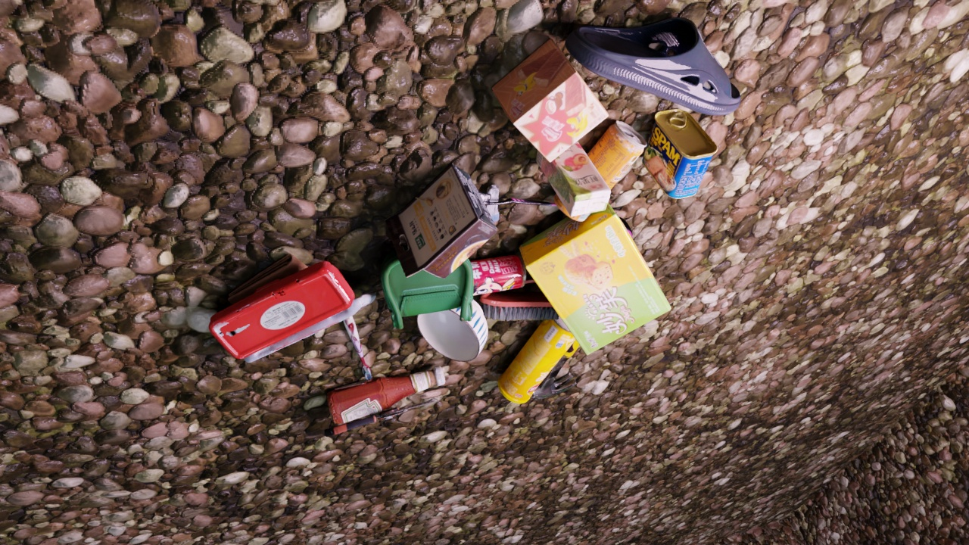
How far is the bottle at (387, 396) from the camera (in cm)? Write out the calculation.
Edge pixels: (329, 409), (446, 377)
Actual size parallel to the image plane ≈ 21.3 cm
Size in the image = √((446 - 329)² + (409 - 377)²) = 121 px
Focal length ≈ 690 px
Distance = focal length × actual size / size in the image = 690 × 21.3 / 121 = 121.5 cm
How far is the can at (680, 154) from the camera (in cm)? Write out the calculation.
Edge pixels: (692, 117), (660, 186)
Actual size parallel to the image plane ≈ 10.9 cm
Size in the image = √((692 - 660)² + (186 - 117)²) = 76 px
Distance = focal length × actual size / size in the image = 690 × 10.9 / 76 = 99.0 cm
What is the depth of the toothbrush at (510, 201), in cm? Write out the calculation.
Edge pixels: (481, 197), (554, 205)
Actual size parallel to the image plane ≈ 10.6 cm
Size in the image = √((554 - 481)² + (205 - 197)²) = 73 px
Distance = focal length × actual size / size in the image = 690 × 10.6 / 73 = 100.2 cm
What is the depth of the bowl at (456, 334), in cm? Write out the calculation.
Edge pixels: (418, 327), (488, 327)
Actual size parallel to the image plane ≈ 11.2 cm
Size in the image = 488 - 418 = 70 px
Distance = focal length × actual size / size in the image = 690 × 11.2 / 70 = 110.4 cm
